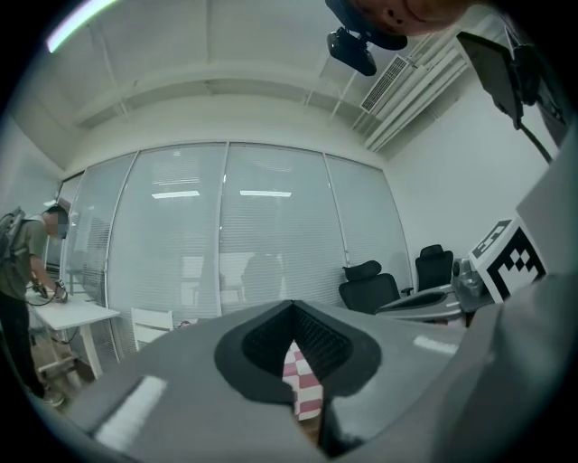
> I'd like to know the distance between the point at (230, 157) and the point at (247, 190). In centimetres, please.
approx 40.6 cm
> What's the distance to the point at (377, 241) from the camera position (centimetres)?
Maybe 138.6 cm.
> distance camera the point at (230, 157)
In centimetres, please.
I'd say 114.3 cm.
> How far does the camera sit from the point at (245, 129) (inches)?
The camera is 50.6 in from the point at (245, 129).
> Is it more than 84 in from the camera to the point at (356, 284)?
no
